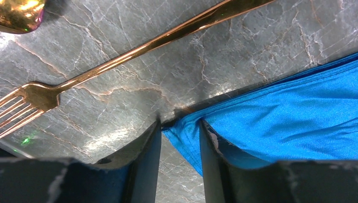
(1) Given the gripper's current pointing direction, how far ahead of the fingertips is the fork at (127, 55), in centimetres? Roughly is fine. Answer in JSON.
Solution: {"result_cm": 1}
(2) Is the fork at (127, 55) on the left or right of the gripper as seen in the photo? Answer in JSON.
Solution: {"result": "left"}
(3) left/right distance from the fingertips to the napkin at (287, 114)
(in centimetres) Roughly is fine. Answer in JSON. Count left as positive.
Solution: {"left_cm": -9}
